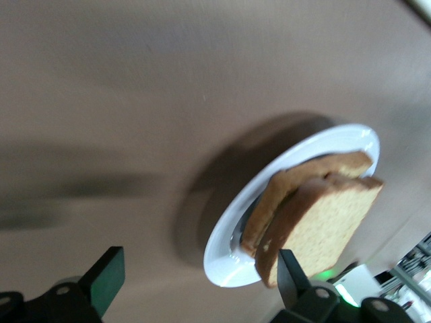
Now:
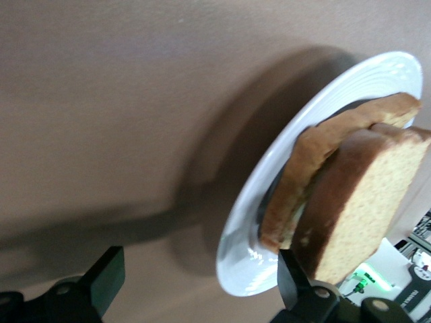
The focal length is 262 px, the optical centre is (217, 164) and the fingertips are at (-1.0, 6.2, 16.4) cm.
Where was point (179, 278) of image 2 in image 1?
[172, 263]
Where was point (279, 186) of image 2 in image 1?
[258, 206]
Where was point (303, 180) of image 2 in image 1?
[273, 205]
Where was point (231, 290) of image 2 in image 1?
[212, 279]
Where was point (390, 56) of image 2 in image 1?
[354, 126]
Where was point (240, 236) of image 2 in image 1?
[224, 239]
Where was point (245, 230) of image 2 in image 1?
[228, 235]
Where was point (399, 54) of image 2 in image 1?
[361, 125]
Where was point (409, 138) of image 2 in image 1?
[351, 187]
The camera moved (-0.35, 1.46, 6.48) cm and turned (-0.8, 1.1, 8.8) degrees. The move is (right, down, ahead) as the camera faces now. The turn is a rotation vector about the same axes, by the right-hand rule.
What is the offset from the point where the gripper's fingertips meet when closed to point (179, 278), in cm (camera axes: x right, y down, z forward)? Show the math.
Match in image 1: (172, 263)
Lens distortion: small, but the shift is too small to rely on once the turn is undone
Estimated depth ≈ 21.2 cm
Right of the camera = (x − centre x) × depth ÷ focal length = (179 − 217) × 21.2 ÷ 262 = -3.1 cm
Down from the camera = (y − centre y) × depth ÷ focal length = (278 − 164) × 21.2 ÷ 262 = 9.2 cm
From the fingertips = (right, down, depth) − fingertips = (-3.1, 9.2, 21.2) − (-1.0, 6.2, 16.4) = (-2.1, 3.0, 4.8) cm
If I closed now, would that point be between the fingertips? no
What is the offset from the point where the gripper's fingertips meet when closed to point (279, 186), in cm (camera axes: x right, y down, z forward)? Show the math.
Match in image 1: (258, 206)
Lens distortion: small
Without the rotation = (258, 206) rotated by (0.8, -1.1, -8.8) degrees = (258, 196)
Parallax in x = 258 − 279 = -21 px
Pixels from centre = 258 − 217 = 41 px
Depth = (focal length × move right − pixels from centre × move ahead) ÷ parallax = (262 × (-0.35) − 41 × 6.48) ÷ (-21) = (-91.7 − 265.68) ÷ (-21) = -357.38 ÷ (-21) = 17.0 cm
Right of the camera = (x − centre x) × depth ÷ focal length = (279 − 217) × 17.0 ÷ 262 = 4.0 cm
Down from the camera = (y − centre y) × depth ÷ focal length = (186 − 164) × 17.0 ÷ 262 = 1.4 cm
From the fingertips = (right, down, depth) − fingertips = (4.0, 1.4, 17.0) − (-1.0, 6.2, 16.4) = (5.0, -4.8, 0.6) cm
If I closed now, would that point be between the fingertips? no
